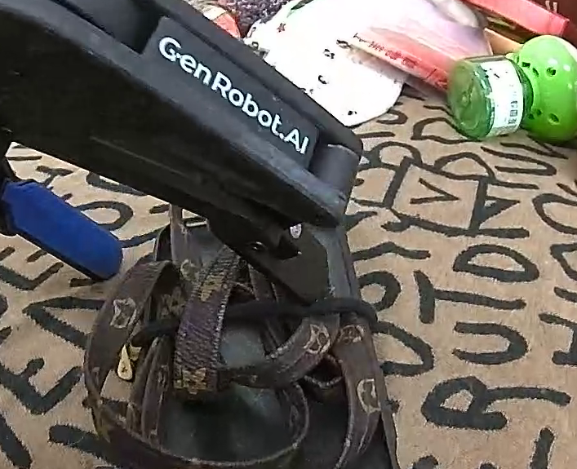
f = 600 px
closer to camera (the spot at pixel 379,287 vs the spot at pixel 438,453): the spot at pixel 438,453
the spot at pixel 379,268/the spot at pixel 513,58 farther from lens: the spot at pixel 513,58
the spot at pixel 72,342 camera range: 19.2 centimeters
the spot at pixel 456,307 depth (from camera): 21.0 centimeters
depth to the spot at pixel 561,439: 16.1 centimeters
